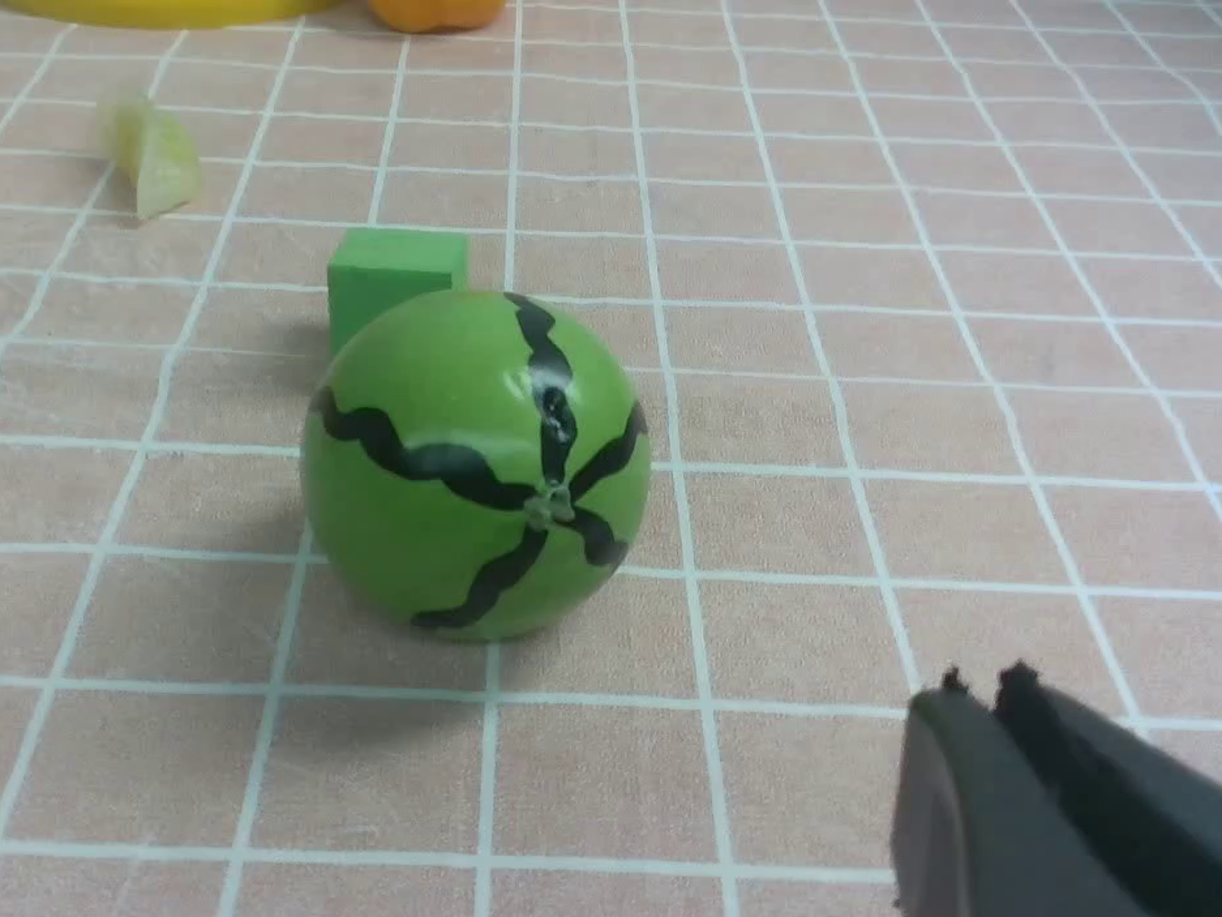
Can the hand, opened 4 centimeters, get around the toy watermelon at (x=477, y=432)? No.
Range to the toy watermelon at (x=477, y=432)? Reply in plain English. The camera depth at the toy watermelon at (x=477, y=432) is 23 centimeters.
